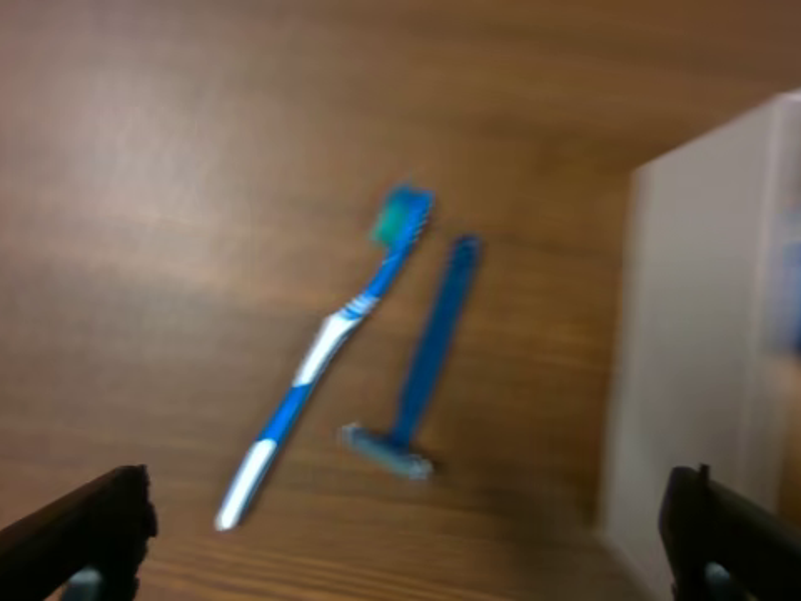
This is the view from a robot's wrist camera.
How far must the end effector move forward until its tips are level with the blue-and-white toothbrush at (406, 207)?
17.7 cm

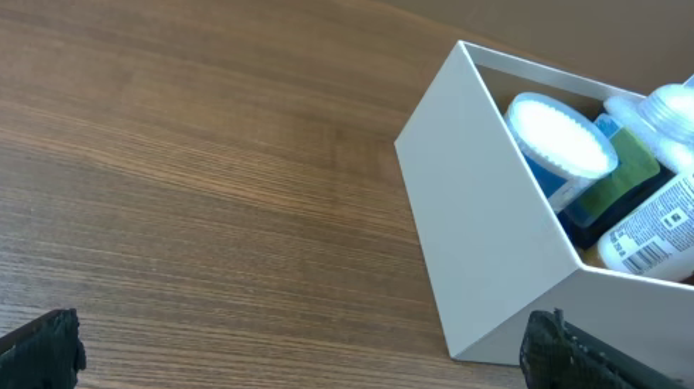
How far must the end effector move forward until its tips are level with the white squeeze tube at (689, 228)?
16.5 cm

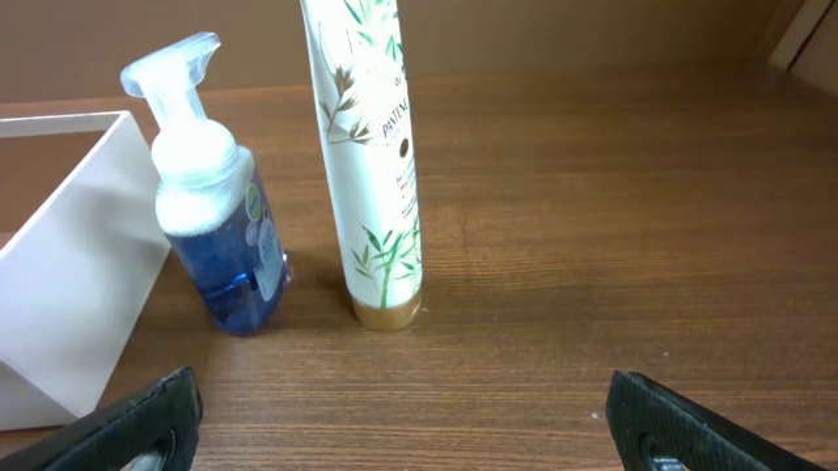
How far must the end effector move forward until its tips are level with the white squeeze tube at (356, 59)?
11.4 cm

